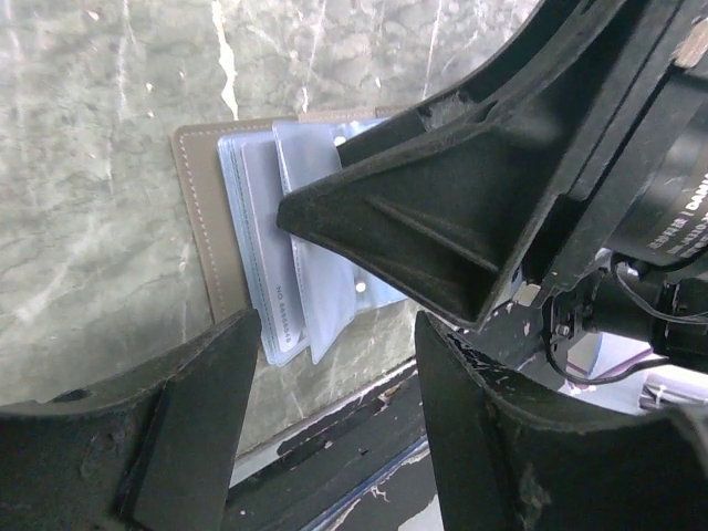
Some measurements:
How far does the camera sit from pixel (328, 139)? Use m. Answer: Approx. 0.198 m
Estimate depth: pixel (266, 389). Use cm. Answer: Approx. 20.6 cm
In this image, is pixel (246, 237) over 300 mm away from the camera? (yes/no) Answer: No
